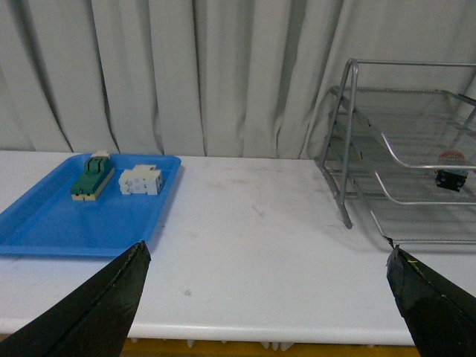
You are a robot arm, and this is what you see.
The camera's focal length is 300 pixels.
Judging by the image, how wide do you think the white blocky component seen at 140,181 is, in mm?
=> ~85 mm
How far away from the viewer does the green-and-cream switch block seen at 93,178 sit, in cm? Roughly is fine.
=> ~61 cm
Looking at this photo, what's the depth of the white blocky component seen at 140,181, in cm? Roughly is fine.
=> ~60 cm
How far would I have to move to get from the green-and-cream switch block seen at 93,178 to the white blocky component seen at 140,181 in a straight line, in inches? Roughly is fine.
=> ~4 in
